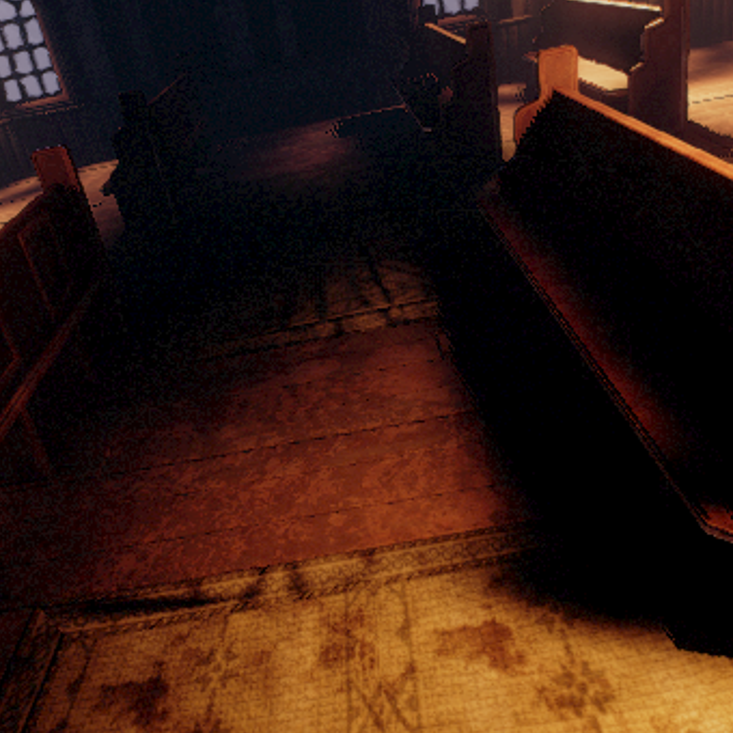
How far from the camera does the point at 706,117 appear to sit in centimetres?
664

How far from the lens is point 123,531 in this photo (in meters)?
3.04

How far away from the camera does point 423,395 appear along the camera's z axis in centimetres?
352

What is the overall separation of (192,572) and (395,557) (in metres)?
0.80

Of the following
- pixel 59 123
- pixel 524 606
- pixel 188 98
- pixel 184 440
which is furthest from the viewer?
pixel 59 123

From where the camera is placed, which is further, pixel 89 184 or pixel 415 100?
pixel 89 184

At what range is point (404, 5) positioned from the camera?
29.3 ft

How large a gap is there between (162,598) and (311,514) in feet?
2.14

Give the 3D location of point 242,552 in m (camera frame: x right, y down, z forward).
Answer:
(-0.50, 0.72, 2.83)

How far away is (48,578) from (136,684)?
0.76 m

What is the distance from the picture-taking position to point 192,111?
804 centimetres

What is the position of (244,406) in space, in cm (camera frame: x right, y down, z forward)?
(-66, 19, 370)

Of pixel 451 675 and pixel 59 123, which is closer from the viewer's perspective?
pixel 451 675

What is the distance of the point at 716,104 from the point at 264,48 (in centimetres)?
572

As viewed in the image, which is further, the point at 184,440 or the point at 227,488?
the point at 184,440

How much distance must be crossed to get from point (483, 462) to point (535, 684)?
1.02m

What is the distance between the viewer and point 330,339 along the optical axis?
4.15m

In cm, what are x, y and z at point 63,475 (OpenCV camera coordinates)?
(-151, 52, 344)

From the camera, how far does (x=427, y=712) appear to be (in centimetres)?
215

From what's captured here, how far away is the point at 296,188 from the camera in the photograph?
6.79 metres

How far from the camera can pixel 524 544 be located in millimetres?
2609

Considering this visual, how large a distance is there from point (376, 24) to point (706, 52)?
4.48m

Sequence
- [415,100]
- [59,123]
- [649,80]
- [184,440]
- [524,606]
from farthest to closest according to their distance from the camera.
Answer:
[59,123] > [415,100] > [649,80] > [184,440] > [524,606]
